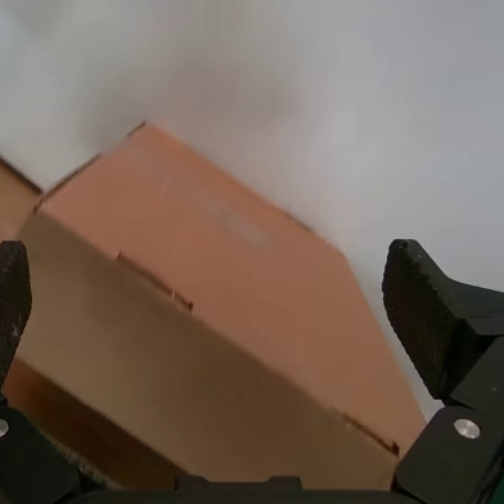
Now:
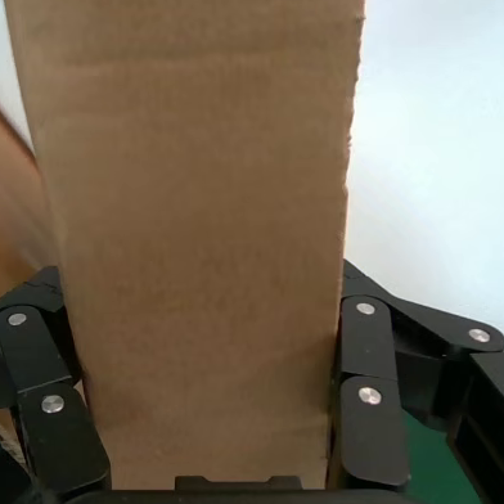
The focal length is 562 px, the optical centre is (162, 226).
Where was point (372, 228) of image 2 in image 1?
[417, 217]
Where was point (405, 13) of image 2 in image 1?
[389, 17]
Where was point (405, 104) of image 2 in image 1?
[414, 97]
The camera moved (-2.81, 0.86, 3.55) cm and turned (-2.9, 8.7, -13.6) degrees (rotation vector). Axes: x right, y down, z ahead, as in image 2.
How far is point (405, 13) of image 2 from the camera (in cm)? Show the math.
Match in image 1: (389, 17)
Lens distortion: small
Corrected for the turn = (389, 17) rotated by (2.9, -8.7, 13.6) degrees = (342, 44)
Shift in x = 342 - 405 = -63 px
Pixels from centre = 342 - 162 = 180 px
Depth = (focal length * move right - pixels from centre * move ahead) / shift = (562 * (-2.81) - 180 * 3.55) / (-63) = (-1579.22 - 639) / (-63) = -2218.22 / (-63) = 35.2 cm
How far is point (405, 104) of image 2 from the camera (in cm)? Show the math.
Match in image 1: (414, 97)
Lens distortion: small
Corrected for the turn = (414, 97) rotated by (2.9, -8.7, 13.6) degrees = (345, 126)
Shift in x = 345 - 405 = -60 px
Pixels from centre = 345 - 162 = 183 px
Depth = (focal length * move right - pixels from centre * move ahead) / shift = (562 * (-2.81) - 183 * 3.55) / (-60) = (-1579.22 - 649.65) / (-60) = -2228.87 / (-60) = 37.1 cm
